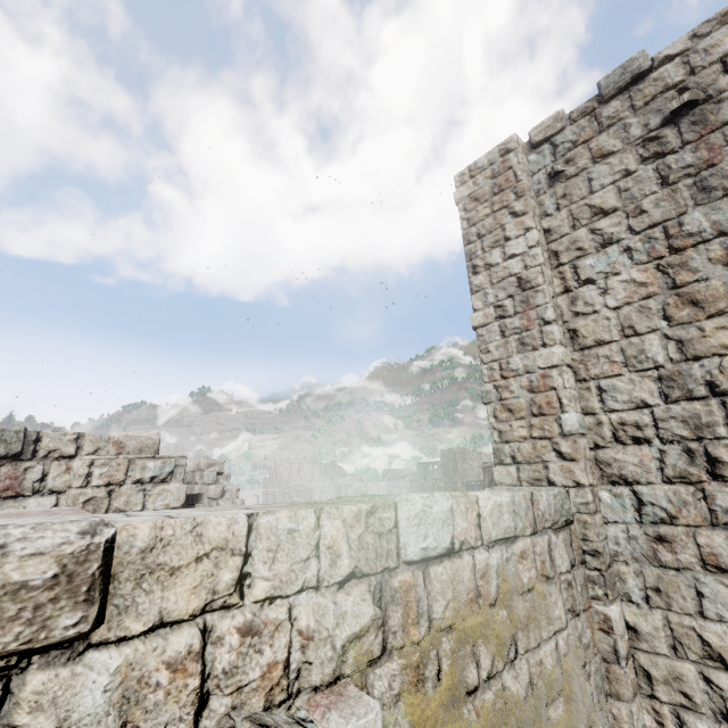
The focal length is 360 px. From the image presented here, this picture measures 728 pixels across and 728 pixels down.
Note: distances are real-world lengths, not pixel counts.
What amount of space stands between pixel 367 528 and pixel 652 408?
4.35 metres

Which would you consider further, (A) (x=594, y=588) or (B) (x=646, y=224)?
(B) (x=646, y=224)

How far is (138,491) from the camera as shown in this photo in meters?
4.86

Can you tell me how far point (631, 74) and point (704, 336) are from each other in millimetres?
4141

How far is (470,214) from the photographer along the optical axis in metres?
6.90

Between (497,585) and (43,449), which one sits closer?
(497,585)

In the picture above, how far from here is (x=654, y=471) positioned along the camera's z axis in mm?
4570

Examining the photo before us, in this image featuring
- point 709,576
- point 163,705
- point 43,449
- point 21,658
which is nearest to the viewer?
point 21,658

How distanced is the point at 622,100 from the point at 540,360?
164 inches

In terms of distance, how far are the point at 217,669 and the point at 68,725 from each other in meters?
0.53

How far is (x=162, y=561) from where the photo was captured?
1.61 meters

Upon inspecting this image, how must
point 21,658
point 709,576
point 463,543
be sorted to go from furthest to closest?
point 709,576
point 463,543
point 21,658

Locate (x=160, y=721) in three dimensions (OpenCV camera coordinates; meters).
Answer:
(-0.82, 1.45, 1.48)

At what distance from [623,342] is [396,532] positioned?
4410mm

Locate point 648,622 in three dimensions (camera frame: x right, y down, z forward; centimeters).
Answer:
(342, 311, 438)

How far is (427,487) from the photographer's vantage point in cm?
5212

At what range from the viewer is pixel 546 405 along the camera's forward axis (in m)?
5.33

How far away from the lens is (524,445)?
216 inches

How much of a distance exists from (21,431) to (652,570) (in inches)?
307

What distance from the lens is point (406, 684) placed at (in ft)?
7.66

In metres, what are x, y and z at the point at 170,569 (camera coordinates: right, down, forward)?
(-0.86, 0.91, 1.62)

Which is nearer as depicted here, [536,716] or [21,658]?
[21,658]

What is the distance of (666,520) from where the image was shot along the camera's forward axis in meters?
4.41
